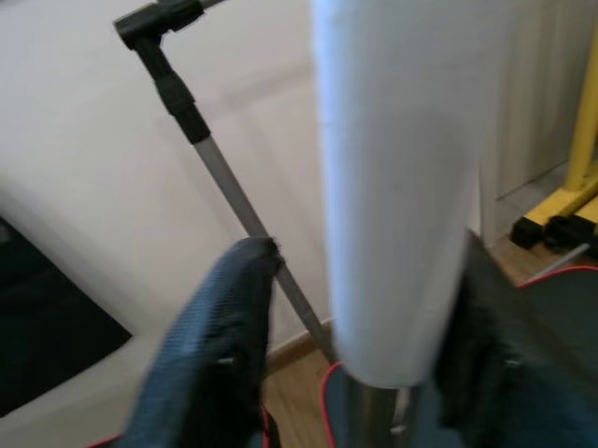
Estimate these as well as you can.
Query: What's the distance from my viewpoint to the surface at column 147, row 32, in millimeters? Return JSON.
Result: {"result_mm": 299}
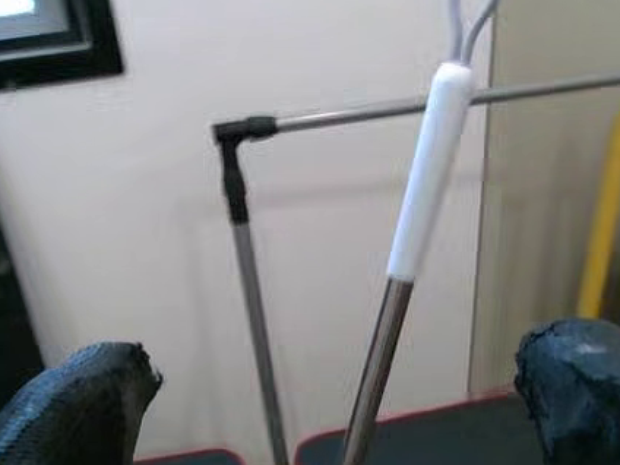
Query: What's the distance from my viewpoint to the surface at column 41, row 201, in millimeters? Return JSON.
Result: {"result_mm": 763}
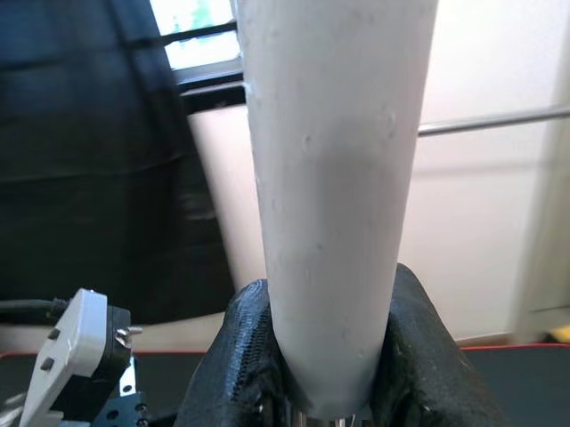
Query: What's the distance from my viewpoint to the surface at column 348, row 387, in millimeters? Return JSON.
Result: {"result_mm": 69}
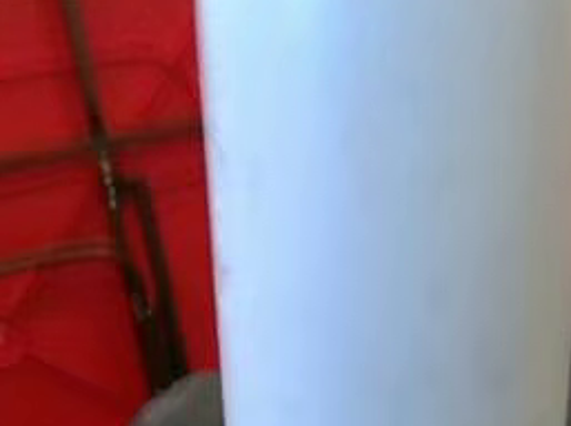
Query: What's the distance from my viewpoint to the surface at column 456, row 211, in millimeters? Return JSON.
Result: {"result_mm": 57}
